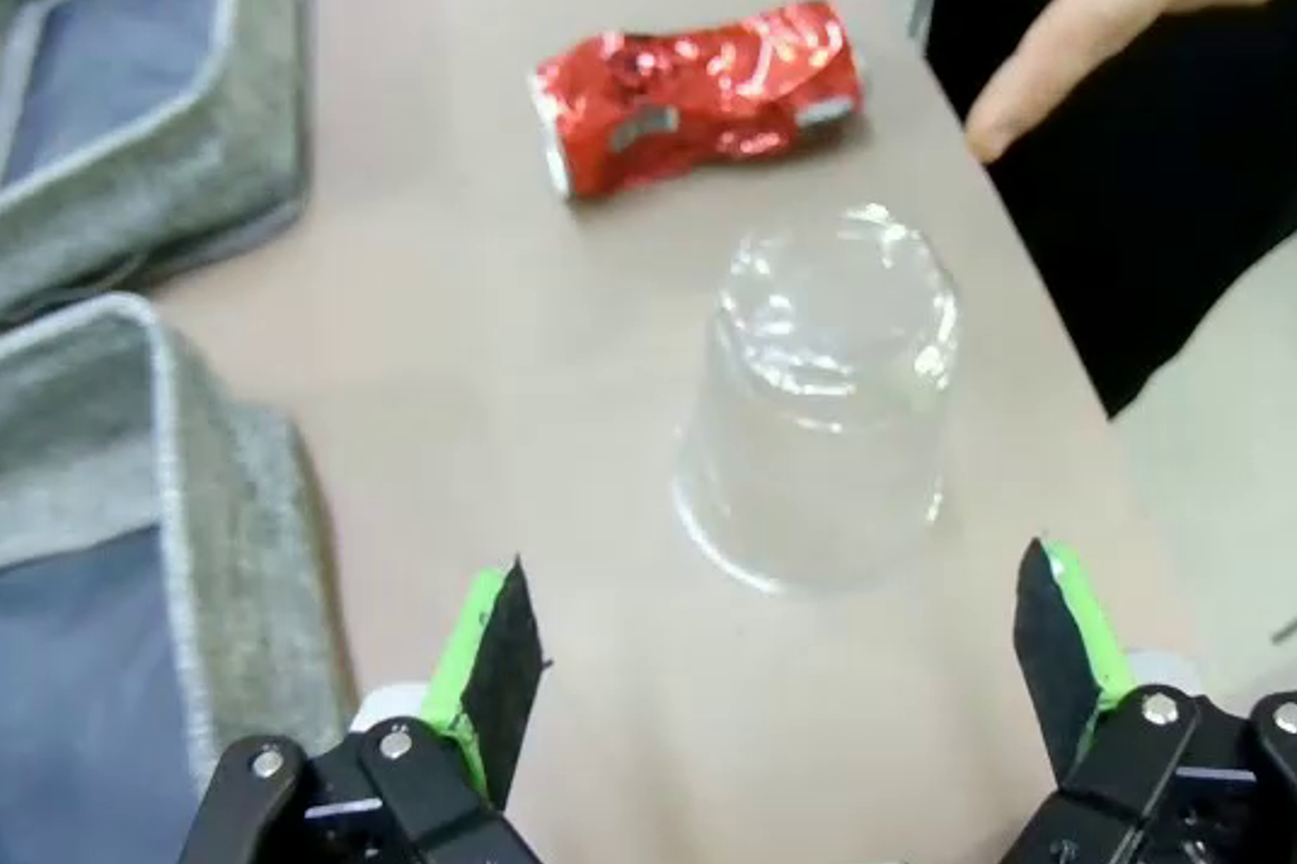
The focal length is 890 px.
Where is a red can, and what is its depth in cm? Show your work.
Location: (695, 98)
Edges: (683, 31), (714, 163)
Apparent size = sqrt((714 - 683)^2 + (163 - 31)^2) = 136 px
Actual size ≈ 5.2 cm
Distance from the camera = focal length * actual size / apparent size = 890 * 5.2 / 136 = 34.0 cm
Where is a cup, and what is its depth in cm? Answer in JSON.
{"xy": [821, 395], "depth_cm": 18.6}
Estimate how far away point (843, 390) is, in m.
0.185
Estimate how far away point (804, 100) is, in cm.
32.4
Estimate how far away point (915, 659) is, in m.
0.260
